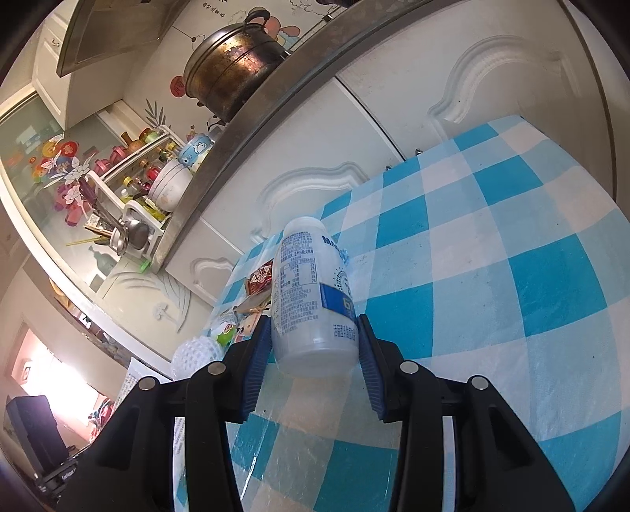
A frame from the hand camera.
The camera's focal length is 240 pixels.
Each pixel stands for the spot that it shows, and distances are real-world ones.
Measured point to point, the spot at pixel [257, 412] and the spot at pixel [273, 309] are 14.0 cm apart.
In this image, the depth of the spot at pixel [349, 323] is roughly 10.4 cm.
In this image, the depth of the spot at pixel [432, 220] is roughly 19.7 cm.
The photo places the spot at pixel [257, 412] at a depth of 18.7 cm.
The distance from the camera to the spot at pixel [273, 309] is 11.5 cm.
The spot at pixel [479, 354] appears at a camera distance of 10.2 cm.
In the depth comparison of the spot at pixel [381, 356] and the spot at pixel [443, 86], the closer one is the spot at pixel [381, 356].
